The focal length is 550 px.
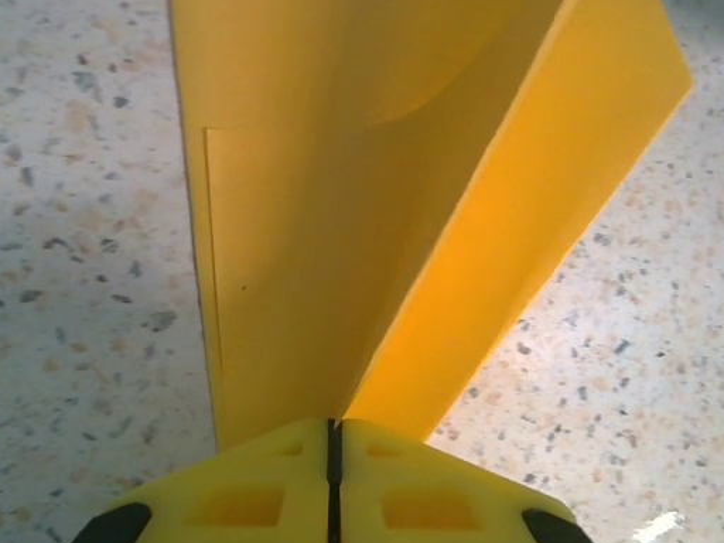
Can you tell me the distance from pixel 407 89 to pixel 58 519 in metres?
0.100

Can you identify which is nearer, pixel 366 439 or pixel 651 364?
pixel 366 439

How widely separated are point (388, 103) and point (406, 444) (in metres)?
0.067

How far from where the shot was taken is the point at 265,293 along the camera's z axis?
10.2 centimetres

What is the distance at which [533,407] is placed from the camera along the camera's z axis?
5.24 inches

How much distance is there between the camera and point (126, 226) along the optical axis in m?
0.090

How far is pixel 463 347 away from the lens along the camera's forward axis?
0.403 ft

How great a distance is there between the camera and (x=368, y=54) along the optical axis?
0.111m

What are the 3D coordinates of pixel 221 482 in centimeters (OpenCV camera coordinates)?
(-1.8, 2.6, 6.9)

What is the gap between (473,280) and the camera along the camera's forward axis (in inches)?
4.90

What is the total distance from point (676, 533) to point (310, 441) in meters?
0.130

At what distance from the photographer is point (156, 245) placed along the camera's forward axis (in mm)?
92

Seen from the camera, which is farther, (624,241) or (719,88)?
(719,88)

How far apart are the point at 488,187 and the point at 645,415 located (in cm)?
7.9

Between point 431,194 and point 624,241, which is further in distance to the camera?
point 624,241

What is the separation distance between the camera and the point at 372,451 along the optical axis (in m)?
0.079

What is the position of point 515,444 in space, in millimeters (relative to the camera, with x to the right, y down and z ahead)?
(35, 40, 130)
